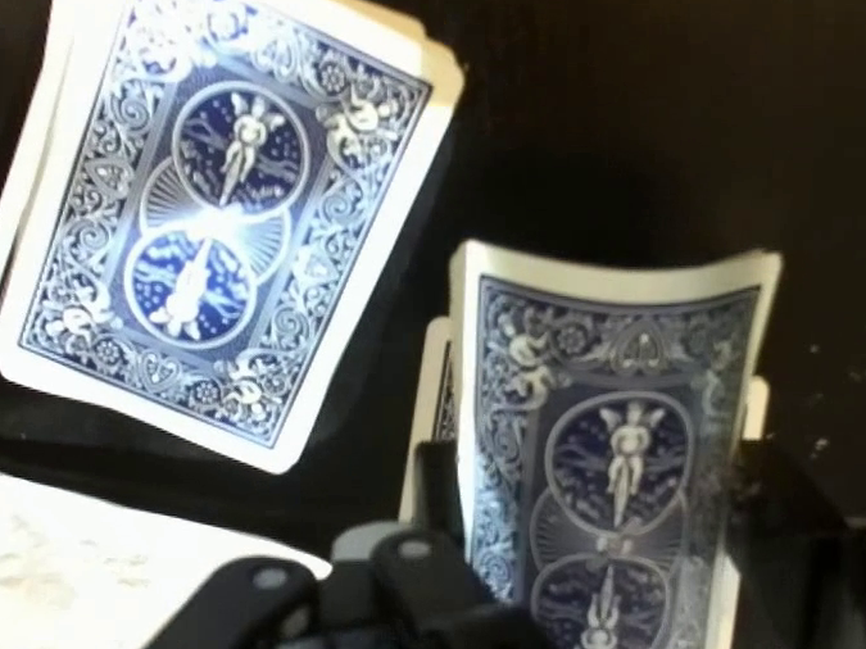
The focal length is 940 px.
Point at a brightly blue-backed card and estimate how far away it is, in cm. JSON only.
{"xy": [254, 125], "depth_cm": 17.1}
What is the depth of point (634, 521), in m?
0.157
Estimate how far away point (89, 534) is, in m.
0.211
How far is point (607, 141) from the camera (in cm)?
17.6
